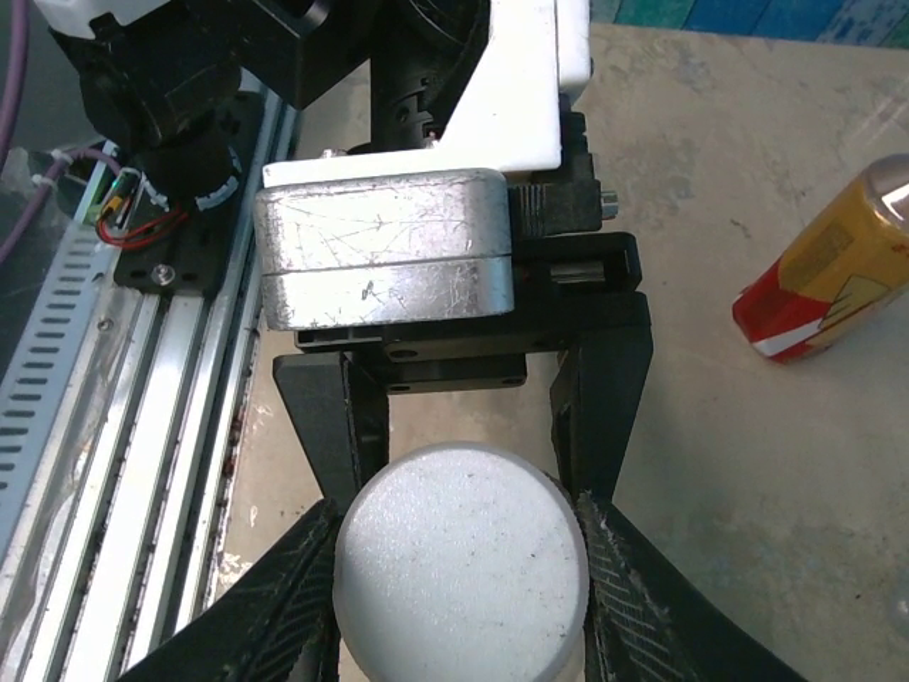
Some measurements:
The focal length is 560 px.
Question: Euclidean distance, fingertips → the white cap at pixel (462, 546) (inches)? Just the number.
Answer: 0.5

